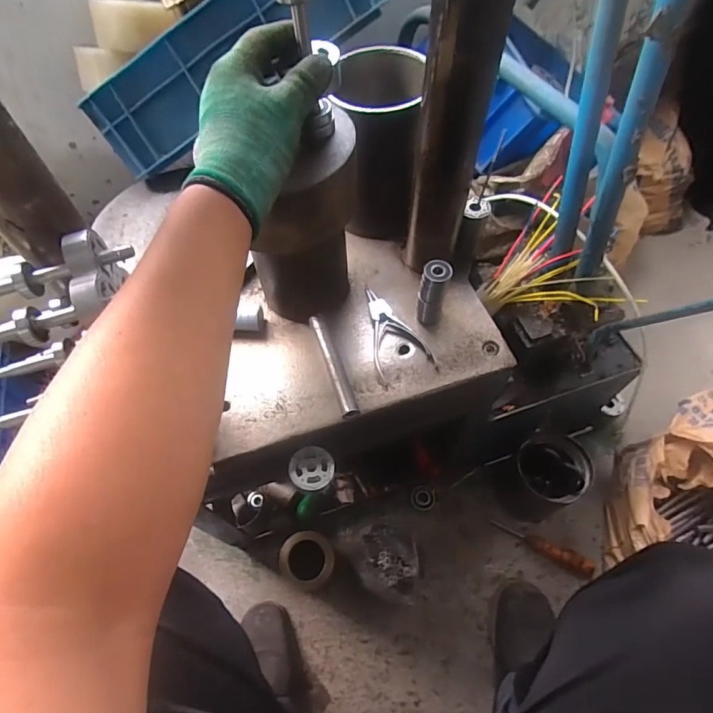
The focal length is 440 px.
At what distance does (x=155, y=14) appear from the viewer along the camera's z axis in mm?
634

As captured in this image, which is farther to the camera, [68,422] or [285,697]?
[285,697]

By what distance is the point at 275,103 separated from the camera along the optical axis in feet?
1.014

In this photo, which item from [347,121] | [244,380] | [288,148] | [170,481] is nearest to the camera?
[170,481]

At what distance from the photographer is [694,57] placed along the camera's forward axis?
118.4cm

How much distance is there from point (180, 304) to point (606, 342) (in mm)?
718

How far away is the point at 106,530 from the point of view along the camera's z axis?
7.49 inches

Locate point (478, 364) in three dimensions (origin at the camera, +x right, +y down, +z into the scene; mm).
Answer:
(144, 10, 533)

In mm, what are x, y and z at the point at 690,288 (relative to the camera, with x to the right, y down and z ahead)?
(795, -159, 1107)

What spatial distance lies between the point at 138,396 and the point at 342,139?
0.297m

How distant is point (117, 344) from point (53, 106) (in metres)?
0.851

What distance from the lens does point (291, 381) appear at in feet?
1.736

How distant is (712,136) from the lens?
116.6 centimetres

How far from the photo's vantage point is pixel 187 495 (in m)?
0.235

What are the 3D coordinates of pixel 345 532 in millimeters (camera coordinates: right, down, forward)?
(-23, 340, 845)

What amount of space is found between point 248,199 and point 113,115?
0.450m

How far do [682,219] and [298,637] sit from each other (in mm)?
1354

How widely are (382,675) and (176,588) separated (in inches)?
19.51

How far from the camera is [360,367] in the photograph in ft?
1.749

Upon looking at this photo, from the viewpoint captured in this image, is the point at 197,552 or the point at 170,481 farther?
the point at 197,552

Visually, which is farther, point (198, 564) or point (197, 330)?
point (198, 564)

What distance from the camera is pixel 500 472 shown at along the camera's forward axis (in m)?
0.898

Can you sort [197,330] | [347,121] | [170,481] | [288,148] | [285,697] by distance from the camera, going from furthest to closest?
[285,697], [347,121], [288,148], [197,330], [170,481]
